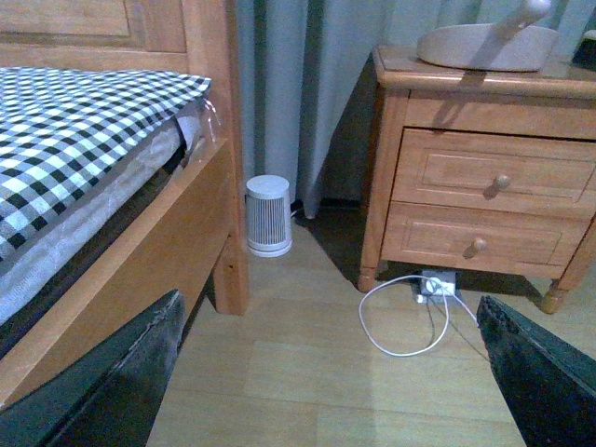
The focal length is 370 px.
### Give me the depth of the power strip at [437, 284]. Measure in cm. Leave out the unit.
88.7

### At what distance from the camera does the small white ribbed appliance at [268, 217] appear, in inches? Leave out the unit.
37.6

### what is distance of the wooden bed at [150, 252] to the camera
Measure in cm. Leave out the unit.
35.6

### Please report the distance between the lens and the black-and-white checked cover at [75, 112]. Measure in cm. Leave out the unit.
33.7

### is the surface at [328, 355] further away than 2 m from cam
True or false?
false

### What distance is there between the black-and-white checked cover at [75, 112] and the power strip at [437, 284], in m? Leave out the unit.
0.805

